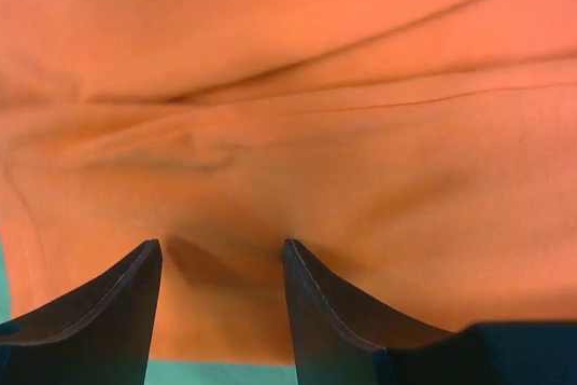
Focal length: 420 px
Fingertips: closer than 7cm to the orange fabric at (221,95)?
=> Yes
